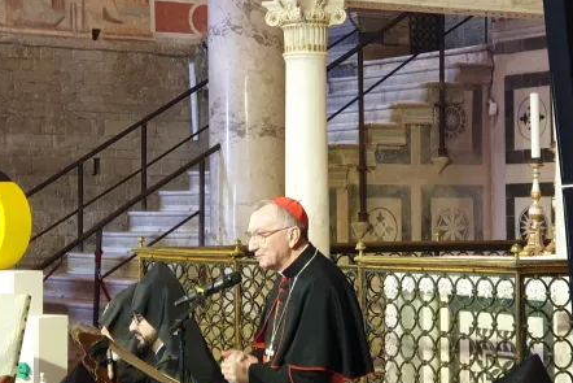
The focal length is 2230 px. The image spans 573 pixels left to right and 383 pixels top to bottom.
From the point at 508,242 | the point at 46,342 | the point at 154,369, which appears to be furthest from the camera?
the point at 508,242

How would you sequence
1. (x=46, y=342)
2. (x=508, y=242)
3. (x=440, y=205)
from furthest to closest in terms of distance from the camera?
(x=440, y=205)
(x=508, y=242)
(x=46, y=342)

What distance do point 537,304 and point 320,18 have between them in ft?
13.4

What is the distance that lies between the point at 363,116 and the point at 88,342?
10110 mm

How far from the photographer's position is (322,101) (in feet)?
46.4

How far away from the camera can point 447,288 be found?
10.7 m

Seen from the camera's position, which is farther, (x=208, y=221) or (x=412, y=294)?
(x=208, y=221)

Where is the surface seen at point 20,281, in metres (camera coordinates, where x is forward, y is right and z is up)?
(10.62, -1.27, -0.43)

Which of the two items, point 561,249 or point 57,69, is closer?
point 561,249

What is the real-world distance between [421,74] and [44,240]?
4.20m

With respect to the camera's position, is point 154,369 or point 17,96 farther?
point 17,96

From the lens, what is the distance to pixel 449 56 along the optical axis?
65.3 feet

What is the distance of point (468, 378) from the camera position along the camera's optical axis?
11.8m

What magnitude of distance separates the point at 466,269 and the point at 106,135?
12.7m

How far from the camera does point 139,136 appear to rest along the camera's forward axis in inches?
903

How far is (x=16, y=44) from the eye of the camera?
21504mm

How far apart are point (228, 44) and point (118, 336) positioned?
6912mm

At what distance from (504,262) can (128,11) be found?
13.5 metres

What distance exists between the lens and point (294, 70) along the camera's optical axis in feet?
46.2

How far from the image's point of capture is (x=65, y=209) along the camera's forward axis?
21812 mm

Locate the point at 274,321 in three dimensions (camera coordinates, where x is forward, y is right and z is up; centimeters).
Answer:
(791, -4, -46)

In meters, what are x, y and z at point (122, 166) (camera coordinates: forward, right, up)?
(22.56, -1.66, 0.25)

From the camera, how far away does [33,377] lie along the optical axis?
1033cm
